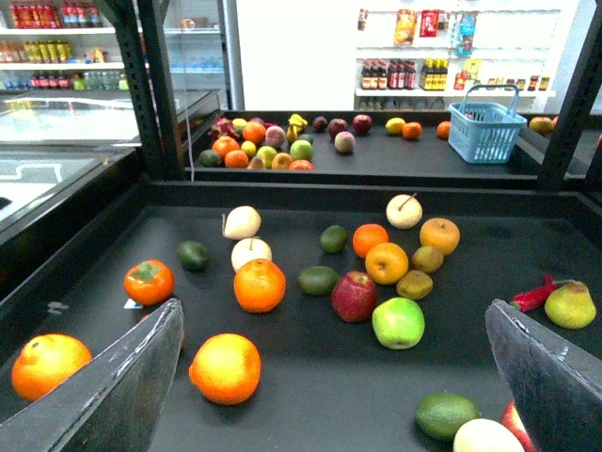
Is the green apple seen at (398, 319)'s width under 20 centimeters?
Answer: Yes.
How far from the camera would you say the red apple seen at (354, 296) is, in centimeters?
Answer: Approximately 64.9 centimeters.
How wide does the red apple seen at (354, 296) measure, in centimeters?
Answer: Approximately 8.1 centimeters.
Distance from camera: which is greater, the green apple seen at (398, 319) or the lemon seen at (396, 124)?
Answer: The lemon.
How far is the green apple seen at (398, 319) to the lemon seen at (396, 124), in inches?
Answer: Approximately 54.0 inches.
